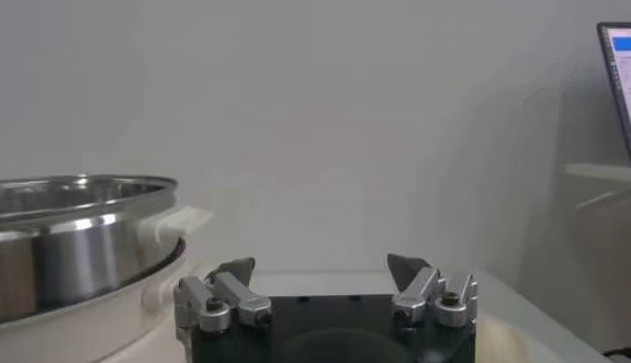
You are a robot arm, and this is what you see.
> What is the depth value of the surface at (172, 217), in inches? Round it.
13
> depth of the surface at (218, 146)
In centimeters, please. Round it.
67
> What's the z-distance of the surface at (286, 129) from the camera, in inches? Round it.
26
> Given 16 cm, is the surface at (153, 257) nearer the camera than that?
Nope
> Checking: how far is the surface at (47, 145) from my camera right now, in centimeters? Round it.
64
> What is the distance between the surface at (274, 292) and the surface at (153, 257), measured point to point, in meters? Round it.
0.33
